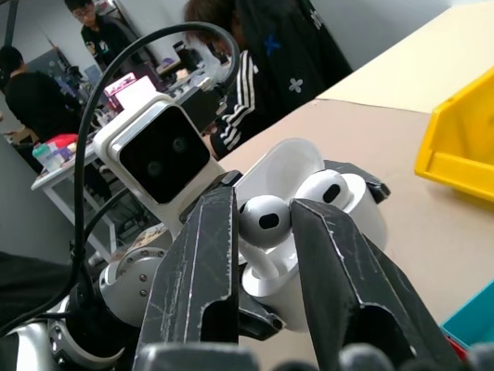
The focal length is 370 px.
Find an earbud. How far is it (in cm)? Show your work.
Location: (327, 187)
Edges: (303, 181), (350, 192)
Apparent size = √((350 − 303)² + (192 − 181)²) = 48 px
Real size ≈ 1.9 cm
Distance from the camera = focal length × real size ÷ apparent size = 370 × 1.9 ÷ 48 = 14.6 cm
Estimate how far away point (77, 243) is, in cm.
23.9
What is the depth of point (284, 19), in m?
1.031
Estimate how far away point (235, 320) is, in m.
0.061
